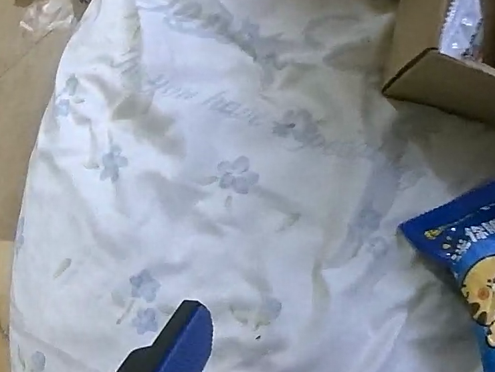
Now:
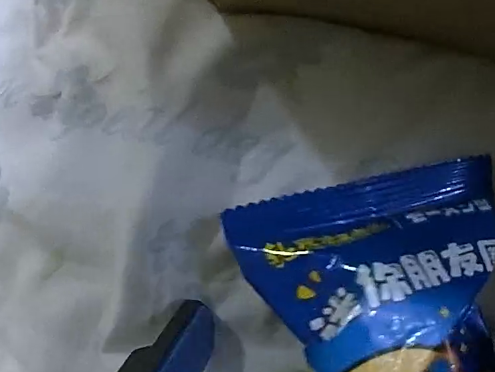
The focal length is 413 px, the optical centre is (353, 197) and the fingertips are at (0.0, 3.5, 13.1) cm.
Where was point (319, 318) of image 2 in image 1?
[454, 254]
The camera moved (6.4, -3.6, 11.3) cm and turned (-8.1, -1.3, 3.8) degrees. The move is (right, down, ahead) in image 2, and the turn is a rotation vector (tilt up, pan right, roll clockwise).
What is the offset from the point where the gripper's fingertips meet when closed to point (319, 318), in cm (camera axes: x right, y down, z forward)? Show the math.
In image 1: (454, 254)
Lens distortion: small
Without the rotation = (454, 254) rotated by (8.1, 1.3, -3.8) degrees = (465, 188)
Disparity in x = 465 - 319 = 146 px
Pixels from centre = 465 - 353 = 112 px
Depth = (focal length * move right - pixels from centre * move ahead) / disparity = (413 * 6.4 - 112 * 11.3) / 146 = (2643.2 - 1265.6) / 146 = 1377.6 / 146 = 9.4 cm
Right of the camera = (x - centre x) * depth / focal length = (319 - 353) * 9.4 / 413 = -0.8 cm
Down from the camera = (y - centre y) * depth / focal length = (318 - 197) * 9.4 / 413 = 2.8 cm
From the fingertips = (right, down, depth) - fingertips = (-0.8, 2.8, 9.4) - (0.0, 3.5, 13.1) = (-0.8, -0.7, -3.7) cm
Between the fingers? maybe
